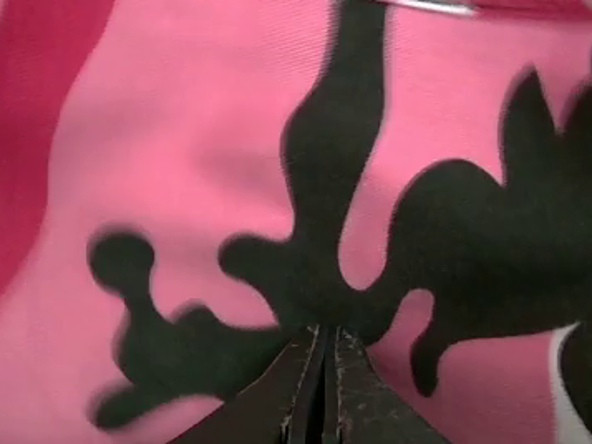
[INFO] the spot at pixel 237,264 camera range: 14.7 cm
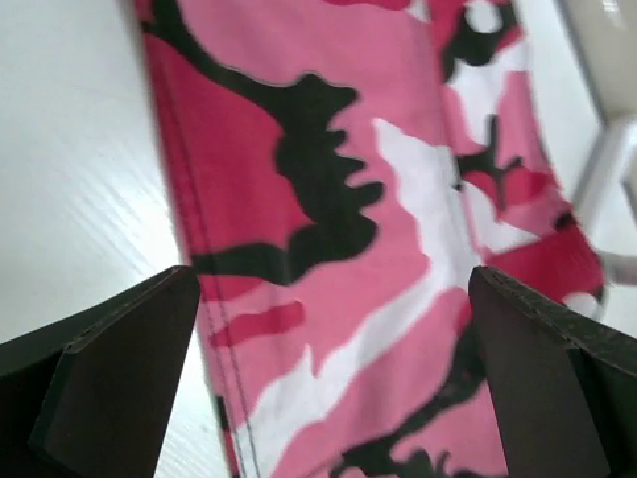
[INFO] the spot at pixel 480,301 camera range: 13.8 cm
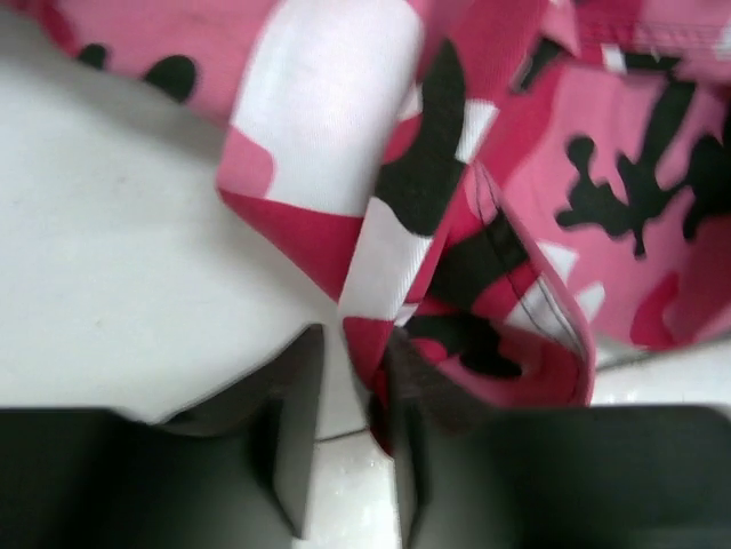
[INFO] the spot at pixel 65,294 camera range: 17.4 cm
